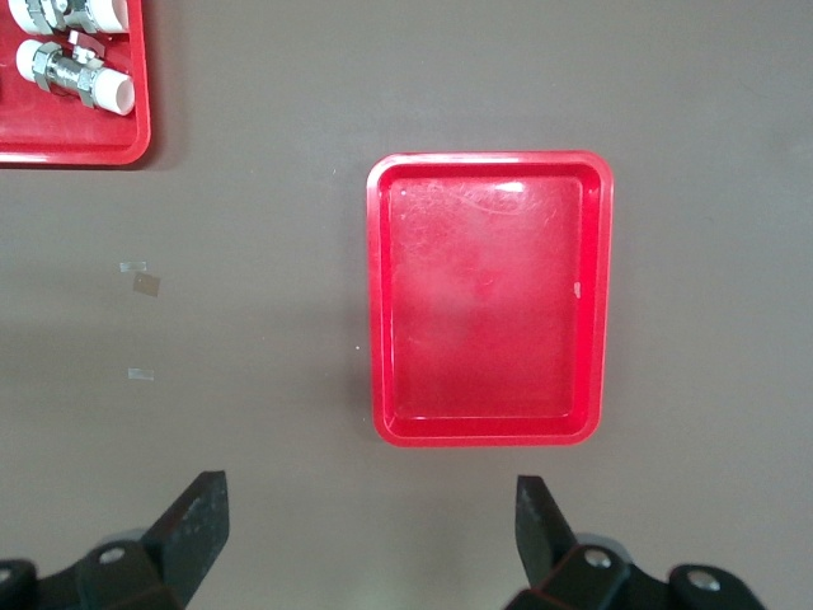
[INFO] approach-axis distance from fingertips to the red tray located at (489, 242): 40.9cm
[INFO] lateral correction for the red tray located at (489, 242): right
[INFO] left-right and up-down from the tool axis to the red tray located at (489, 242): right by 10.6cm, up by 8.7cm
